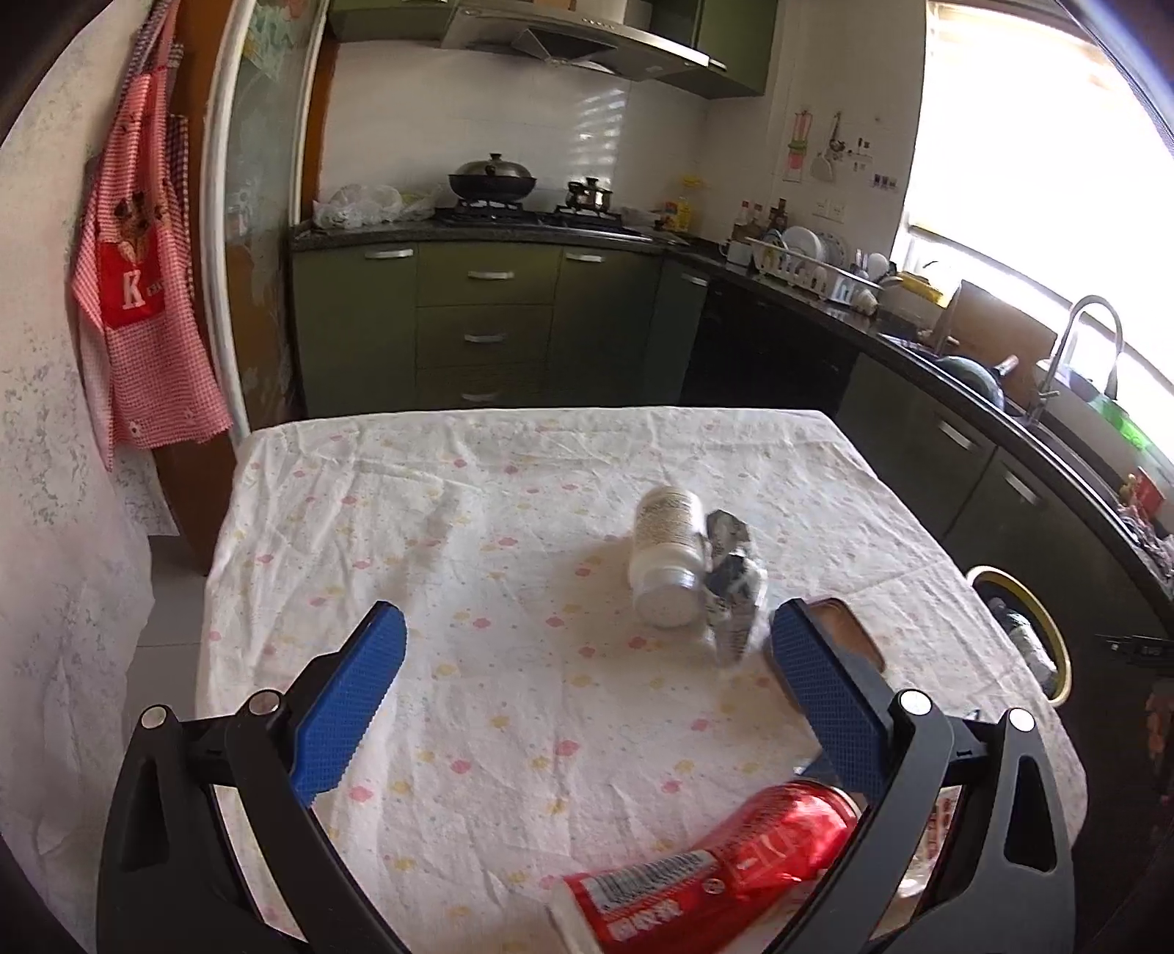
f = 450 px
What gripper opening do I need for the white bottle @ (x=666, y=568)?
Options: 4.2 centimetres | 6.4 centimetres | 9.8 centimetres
4.2 centimetres
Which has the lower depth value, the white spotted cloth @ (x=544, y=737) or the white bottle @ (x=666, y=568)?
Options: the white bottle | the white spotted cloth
the white spotted cloth
